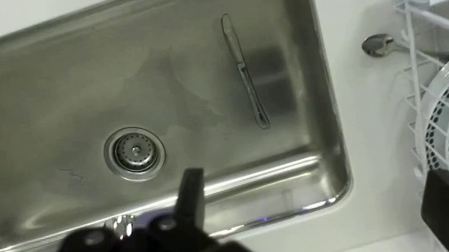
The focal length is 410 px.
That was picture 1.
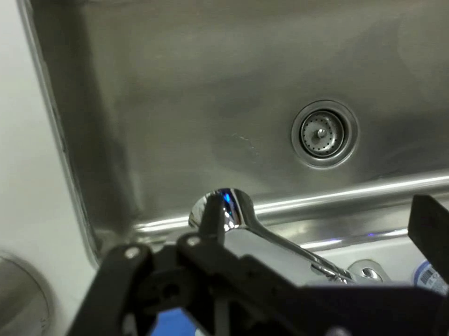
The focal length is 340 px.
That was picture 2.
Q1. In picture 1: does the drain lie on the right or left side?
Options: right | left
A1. left

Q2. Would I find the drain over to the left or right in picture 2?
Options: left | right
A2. right

